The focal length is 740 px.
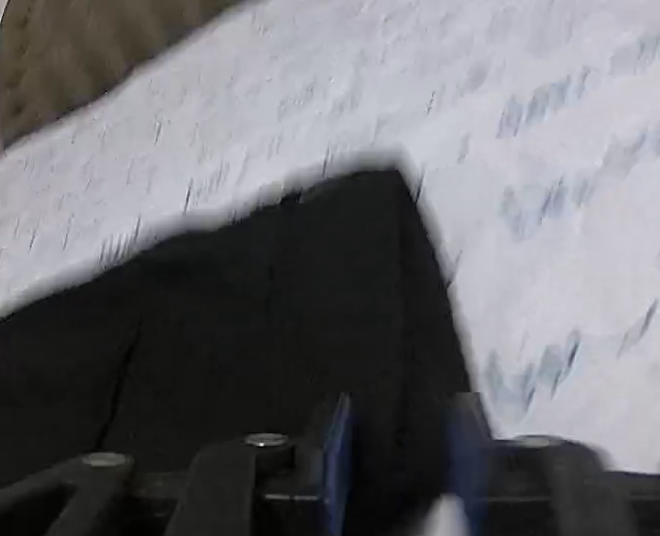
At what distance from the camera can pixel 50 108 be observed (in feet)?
3.899

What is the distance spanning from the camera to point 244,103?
0.565 meters

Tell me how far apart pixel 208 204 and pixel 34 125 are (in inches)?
35.66

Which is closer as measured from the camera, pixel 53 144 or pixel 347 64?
pixel 347 64

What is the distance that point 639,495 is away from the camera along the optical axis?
0.084m

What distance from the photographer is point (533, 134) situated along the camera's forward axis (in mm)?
299

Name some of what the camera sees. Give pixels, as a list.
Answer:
- pants (227, 323)

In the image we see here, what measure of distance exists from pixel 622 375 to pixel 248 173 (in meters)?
0.300

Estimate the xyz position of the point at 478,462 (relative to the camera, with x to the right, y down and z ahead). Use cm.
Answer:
(2.1, 2.8, 10.1)

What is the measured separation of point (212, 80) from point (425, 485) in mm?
588

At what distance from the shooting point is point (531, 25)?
1.323 feet

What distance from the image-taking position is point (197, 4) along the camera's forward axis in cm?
117.5

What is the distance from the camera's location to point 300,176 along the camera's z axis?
0.389 meters

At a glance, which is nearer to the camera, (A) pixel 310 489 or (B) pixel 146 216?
(A) pixel 310 489

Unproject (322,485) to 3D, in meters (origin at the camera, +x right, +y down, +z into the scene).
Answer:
(-0.001, 0.029, 0.097)

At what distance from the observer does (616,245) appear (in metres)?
0.216

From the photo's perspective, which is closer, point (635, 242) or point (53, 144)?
point (635, 242)

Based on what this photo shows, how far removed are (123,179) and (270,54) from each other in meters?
0.180
